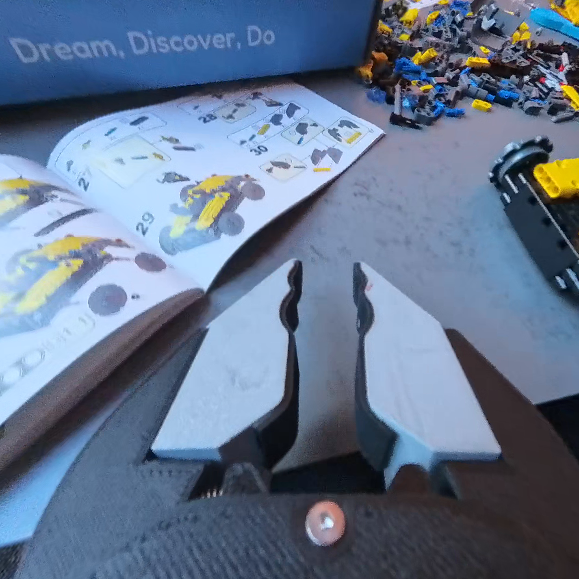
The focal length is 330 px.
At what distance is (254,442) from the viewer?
6.8 centimetres

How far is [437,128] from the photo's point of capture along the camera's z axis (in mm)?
252

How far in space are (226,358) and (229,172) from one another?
147 mm

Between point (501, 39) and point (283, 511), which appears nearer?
point (283, 511)

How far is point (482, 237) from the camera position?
7.81 inches

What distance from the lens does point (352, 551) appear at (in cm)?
4.5

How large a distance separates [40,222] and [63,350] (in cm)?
6.9

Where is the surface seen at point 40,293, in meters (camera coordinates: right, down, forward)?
(-0.097, 0.002, 0.143)

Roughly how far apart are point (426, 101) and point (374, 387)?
0.272 metres

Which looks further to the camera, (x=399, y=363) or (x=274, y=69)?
(x=274, y=69)

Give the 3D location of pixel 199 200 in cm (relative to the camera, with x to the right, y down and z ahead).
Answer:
(-4.7, -4.8, 18.7)

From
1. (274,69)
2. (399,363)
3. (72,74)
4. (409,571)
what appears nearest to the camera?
(409,571)

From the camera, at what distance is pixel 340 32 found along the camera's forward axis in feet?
0.808

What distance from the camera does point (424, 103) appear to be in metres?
0.259

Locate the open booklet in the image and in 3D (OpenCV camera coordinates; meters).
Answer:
(176,191), at (-0.060, -0.053, 0.189)

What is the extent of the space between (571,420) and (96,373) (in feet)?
0.908

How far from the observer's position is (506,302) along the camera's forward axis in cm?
17.5

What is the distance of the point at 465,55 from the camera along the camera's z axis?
1.025ft
